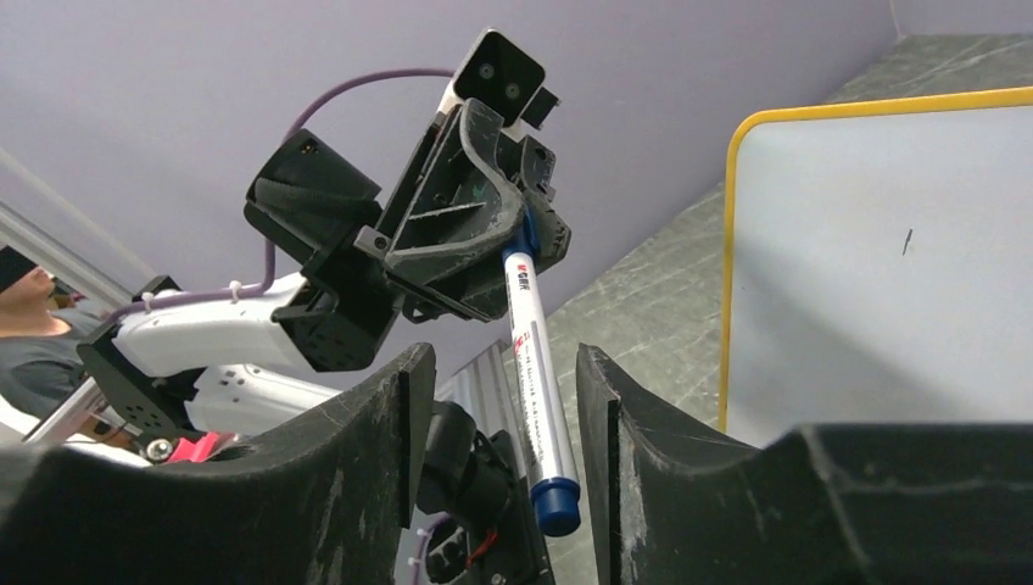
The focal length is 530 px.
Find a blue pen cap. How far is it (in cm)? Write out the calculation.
Position in the image: (553, 492)
Opposite edges: (554, 478), (557, 536)
Apparent size = √((557 − 554)² + (536 − 478)²) = 58 px
Real size ≈ 1.1 cm
Distance from the camera = focal length × real size / apparent size = 530 × 1.1 / 58 = 10.1 cm
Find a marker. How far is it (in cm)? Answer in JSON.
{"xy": [547, 450], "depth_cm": 11.4}
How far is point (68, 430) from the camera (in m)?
0.764
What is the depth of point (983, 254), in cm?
18.8
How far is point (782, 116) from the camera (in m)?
0.261
